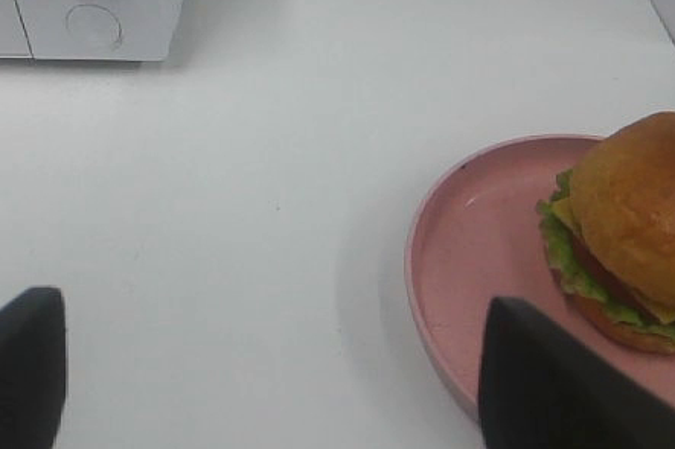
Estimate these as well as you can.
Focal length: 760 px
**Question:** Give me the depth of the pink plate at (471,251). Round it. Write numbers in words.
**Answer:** forty-one centimetres

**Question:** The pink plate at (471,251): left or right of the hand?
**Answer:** right

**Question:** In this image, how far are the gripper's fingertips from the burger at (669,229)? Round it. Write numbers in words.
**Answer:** twenty-six centimetres

